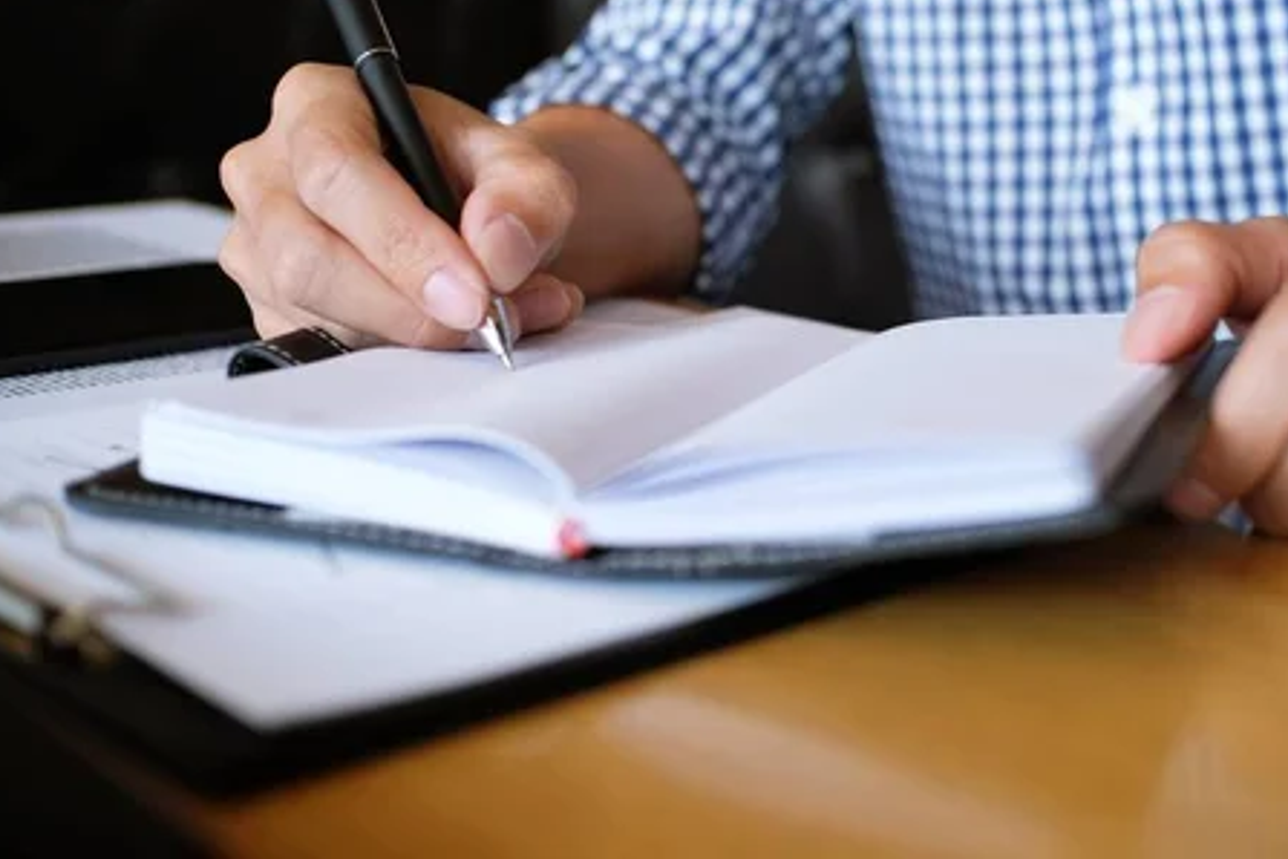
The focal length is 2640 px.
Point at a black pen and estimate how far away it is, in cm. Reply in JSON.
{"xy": [387, 85], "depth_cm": 64.3}
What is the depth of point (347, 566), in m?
0.498
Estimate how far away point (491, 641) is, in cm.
46.7
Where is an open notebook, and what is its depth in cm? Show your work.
Location: (684, 433)
Edges: (139, 459), (1168, 399)
Size in pixels = sqrt((1168 - 139)^2 + (459 - 399)^2) = 1031 px
Physical size: about 19.8 cm
Distance from the camera = focal length * physical size / size in pixels = 2640 * 19.8 / 1031 = 50.7 cm
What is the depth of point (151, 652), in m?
0.453
